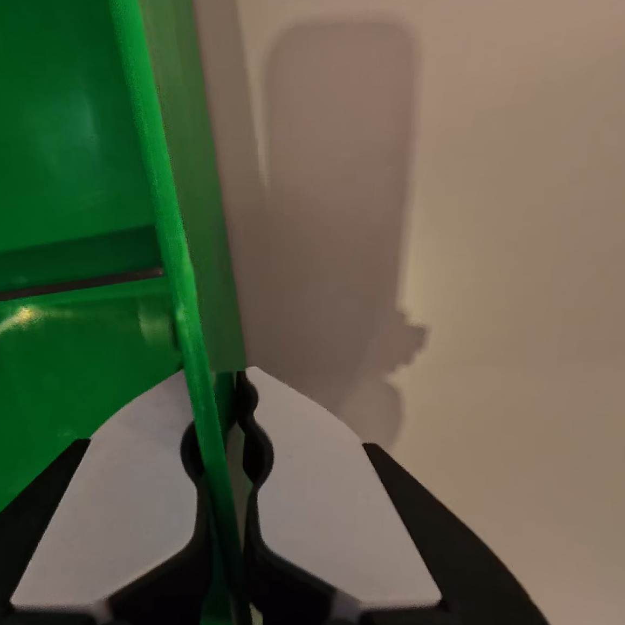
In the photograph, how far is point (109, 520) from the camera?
6.6 cm

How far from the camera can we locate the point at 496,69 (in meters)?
0.162

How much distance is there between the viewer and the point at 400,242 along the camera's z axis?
0.171 metres

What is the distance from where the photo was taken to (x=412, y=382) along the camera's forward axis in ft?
0.590

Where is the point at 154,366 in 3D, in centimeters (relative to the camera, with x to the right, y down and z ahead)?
(-6.9, 2.4, 17.5)

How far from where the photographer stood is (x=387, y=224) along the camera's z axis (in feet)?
0.558

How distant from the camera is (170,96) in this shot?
0.290ft

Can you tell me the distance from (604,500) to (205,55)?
0.223 meters

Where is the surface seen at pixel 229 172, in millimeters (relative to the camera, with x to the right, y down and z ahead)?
(-33, -49, 167)

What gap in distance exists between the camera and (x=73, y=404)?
0.583 feet

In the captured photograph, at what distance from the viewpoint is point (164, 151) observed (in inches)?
3.10

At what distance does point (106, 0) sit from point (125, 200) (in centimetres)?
6.1

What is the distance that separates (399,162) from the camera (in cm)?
16.7

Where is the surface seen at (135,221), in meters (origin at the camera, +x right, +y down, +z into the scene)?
(-0.069, -0.033, 0.165)

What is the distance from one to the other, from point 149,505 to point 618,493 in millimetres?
190

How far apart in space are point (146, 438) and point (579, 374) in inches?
6.25
